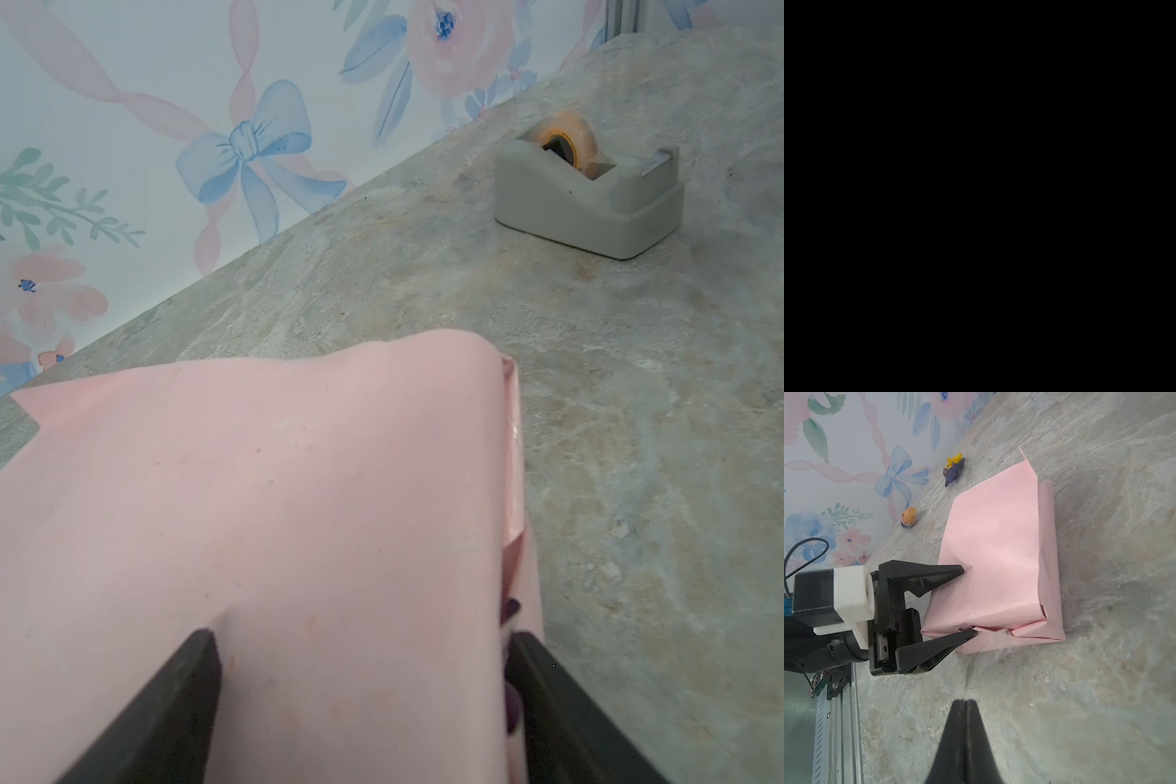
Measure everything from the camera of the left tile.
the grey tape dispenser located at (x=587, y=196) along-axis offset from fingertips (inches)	9
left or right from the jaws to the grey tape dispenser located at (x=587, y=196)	right
